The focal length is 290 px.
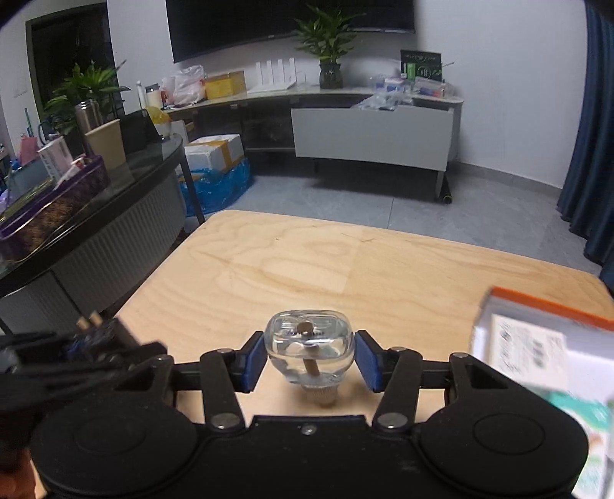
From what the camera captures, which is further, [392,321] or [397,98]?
[397,98]

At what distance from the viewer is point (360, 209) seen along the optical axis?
1.187m

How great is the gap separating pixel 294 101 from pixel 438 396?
126.7 cm

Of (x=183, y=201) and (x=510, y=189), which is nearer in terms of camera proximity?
(x=183, y=201)

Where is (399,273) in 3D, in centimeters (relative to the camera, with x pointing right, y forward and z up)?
(9.0, 28.3, -0.2)

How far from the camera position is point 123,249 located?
1.582 feet

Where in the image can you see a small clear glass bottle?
[310, 346]

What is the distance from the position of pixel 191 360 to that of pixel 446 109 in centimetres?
116.1

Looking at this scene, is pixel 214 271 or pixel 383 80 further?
pixel 383 80

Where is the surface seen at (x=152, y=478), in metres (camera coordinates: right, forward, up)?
(-0.028, 0.035, -0.037)

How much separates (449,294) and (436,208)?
1038 mm

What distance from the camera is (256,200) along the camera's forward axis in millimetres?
1323

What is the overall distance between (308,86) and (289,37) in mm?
335

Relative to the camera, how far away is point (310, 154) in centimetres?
115.2

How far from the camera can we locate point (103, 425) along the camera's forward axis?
0.148ft

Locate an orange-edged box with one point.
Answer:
(590,353)

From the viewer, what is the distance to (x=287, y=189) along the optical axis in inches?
54.59

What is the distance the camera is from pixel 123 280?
0.496 metres

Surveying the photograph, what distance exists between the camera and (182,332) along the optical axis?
0.245m
